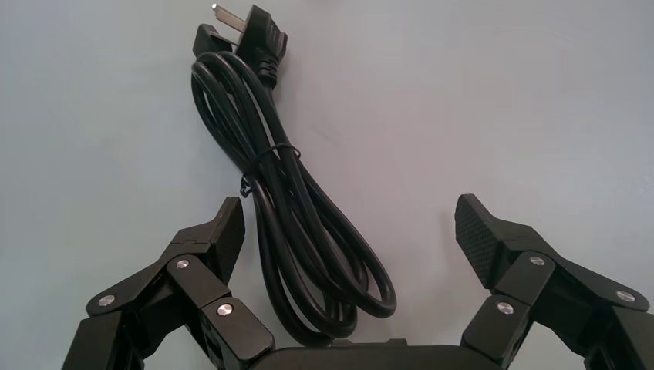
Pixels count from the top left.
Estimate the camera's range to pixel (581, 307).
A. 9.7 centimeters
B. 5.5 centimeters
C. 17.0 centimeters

A

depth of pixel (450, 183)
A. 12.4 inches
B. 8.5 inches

B

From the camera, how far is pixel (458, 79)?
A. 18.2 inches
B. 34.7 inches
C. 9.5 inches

C

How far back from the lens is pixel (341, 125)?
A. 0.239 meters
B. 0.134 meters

A

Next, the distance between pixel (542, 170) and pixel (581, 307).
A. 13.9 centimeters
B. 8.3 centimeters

A

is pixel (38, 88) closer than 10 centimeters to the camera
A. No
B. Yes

A

